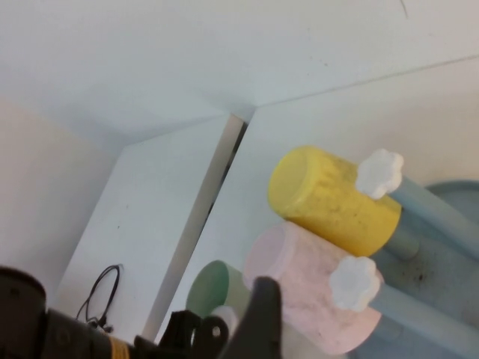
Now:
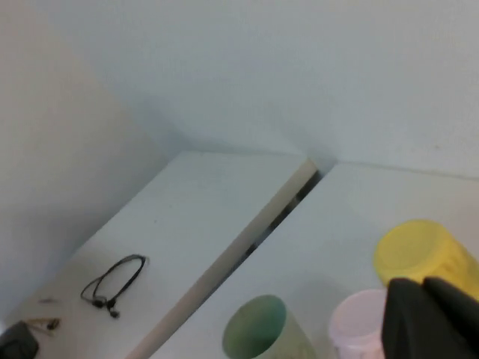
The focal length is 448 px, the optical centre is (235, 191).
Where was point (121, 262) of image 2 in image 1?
[100, 278]
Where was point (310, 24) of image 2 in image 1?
out of view
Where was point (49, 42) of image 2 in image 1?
out of view
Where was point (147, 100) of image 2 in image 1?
[67, 115]
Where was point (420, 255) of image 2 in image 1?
[299, 182]
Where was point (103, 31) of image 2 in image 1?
out of view
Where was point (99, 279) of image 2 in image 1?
[87, 302]
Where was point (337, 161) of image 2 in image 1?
[255, 108]
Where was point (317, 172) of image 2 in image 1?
[244, 122]
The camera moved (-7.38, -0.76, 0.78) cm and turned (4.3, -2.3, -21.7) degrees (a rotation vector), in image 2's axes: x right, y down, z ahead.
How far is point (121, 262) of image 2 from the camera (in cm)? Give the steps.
Match in image 1: (100, 278)
Lens distortion: small
With the camera's turn undone = (100, 278) rotated by (-4.3, 2.3, 21.7) degrees = (89, 258)
Shift in x = 89 - 121 = -32 px
Pixels from centre = 89 - 235 = -146 px
Depth = (focal length × move right - pixels from centre × move ahead) / shift = (448 × (-7.38) - (-146) × 0.78) / (-32) = (-3306.24 - (-113.88)) / (-32) = -3192.36 / (-32) = 99.8 cm
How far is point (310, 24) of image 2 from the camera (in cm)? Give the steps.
Match in image 1: out of view, so can't triangulate
Depth by eye ≈ 55.6 cm
